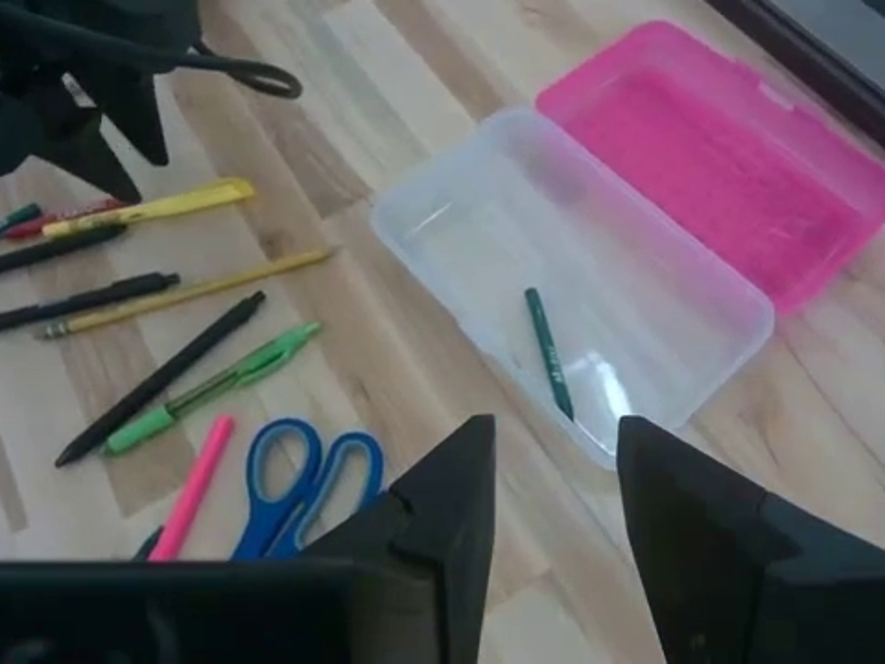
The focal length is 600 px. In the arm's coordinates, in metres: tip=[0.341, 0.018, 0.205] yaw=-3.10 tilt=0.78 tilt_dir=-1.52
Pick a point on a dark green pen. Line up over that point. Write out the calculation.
Dark green pen: at (546, 343)
Spot straight below the gripper: (525, 545)
Error right in the picture ≈ 0.014 m
Error up in the picture ≈ 0.113 m
Picture right, in the arm's axes = (cos(yaw), sin(yaw)) = (cos(-3.10), sin(-3.10)) = (-0.999, -0.042)
Picture up, in the arm's axes = (-sin(yaw), cos(yaw)) = (0.042, -0.999)
Move = error right × picture right + error up × picture up = 0.014 × (-0.999, -0.042) + 0.113 × (0.042, -0.999) = (-0.009, -0.113) m
Goal = tip + move = (0.341, 0.018) + (-0.009, -0.113) = (0.332, -0.095) m
Distance to move = √((-0.009)² + (-0.113)²) = 0.113 m
Lined up before the move (within 0.02 m)? 0.113 ≥ 0.02, so no
